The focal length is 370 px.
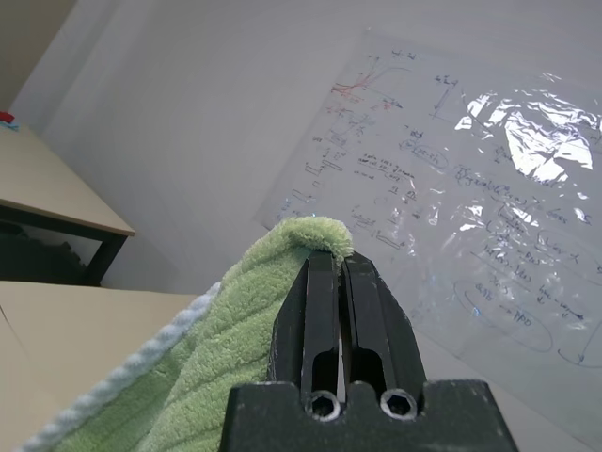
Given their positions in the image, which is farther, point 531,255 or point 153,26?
point 153,26

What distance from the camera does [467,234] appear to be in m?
1.071

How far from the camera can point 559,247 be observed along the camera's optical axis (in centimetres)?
97.7

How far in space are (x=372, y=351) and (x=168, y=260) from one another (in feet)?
5.133

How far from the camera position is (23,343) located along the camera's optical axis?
1.910 ft

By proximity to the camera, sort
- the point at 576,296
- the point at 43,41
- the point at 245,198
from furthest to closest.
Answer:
the point at 43,41 → the point at 245,198 → the point at 576,296

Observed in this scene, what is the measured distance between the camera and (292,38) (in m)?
1.474

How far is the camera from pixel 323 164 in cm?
130.6

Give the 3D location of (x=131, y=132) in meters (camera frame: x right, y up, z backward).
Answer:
(-0.790, 0.451, -1.754)

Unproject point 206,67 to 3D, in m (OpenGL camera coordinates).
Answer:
(-0.399, 0.707, -1.628)

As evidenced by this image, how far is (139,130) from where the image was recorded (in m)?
1.731

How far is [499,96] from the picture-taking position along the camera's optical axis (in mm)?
1116

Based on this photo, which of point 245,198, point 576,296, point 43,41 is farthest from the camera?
point 43,41

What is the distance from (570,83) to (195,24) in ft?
4.993

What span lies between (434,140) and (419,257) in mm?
375

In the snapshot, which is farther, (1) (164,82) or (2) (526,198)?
(1) (164,82)

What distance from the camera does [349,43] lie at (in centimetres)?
136.3

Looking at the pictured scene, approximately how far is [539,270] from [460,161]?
37.8 cm

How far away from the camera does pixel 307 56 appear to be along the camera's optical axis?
56.16 inches

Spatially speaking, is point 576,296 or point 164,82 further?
point 164,82

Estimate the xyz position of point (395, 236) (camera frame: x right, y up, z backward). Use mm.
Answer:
(310, -31, -1156)

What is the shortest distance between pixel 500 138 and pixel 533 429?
78.8 cm

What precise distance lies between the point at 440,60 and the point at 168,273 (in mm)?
1292
